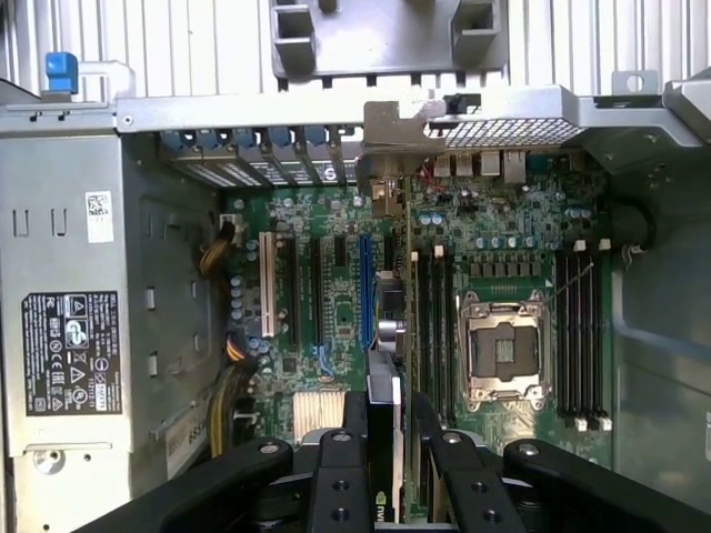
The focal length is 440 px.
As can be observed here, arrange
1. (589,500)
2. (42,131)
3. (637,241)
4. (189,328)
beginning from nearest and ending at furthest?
(589,500)
(42,131)
(189,328)
(637,241)

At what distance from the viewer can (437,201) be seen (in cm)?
36.3

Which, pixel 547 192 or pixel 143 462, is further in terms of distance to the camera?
pixel 547 192

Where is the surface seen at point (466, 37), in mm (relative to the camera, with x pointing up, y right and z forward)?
(186, 87, 347)

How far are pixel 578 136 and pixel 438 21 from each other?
0.537ft

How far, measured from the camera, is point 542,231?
365 mm

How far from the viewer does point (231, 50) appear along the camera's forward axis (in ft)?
1.255

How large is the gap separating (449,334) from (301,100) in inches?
8.92

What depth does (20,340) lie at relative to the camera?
226 millimetres

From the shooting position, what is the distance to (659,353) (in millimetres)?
313

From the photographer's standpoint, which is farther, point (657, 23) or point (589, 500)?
point (657, 23)

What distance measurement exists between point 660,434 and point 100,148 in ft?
1.324

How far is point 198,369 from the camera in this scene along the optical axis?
318 millimetres

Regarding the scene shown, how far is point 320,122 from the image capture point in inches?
8.58

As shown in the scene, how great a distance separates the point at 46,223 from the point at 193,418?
0.530 ft

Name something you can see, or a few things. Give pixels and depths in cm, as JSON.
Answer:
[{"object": "gpu", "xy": [383, 414], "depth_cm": 13.1}]

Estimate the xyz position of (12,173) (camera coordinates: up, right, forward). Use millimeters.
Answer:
(50, -175, 222)

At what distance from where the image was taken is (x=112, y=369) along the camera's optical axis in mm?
226
